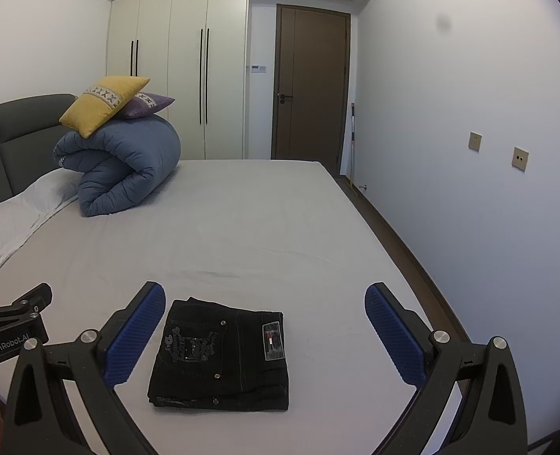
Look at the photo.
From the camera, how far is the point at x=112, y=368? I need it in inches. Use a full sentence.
The camera is separated from the point at x=112, y=368 by 2.4 in.
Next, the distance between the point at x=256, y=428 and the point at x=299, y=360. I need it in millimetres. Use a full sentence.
The estimated distance from the point at x=299, y=360 to the point at x=256, y=428 is 162 mm.
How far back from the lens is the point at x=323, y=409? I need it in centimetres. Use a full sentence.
Along the camera's viewing axis, the point at x=323, y=409 is 32.8 cm out.
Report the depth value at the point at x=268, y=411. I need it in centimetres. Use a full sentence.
The point at x=268, y=411 appears at a camera distance of 32.2 cm.
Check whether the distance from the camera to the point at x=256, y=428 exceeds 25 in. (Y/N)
N.
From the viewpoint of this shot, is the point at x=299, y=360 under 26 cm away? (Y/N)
N.
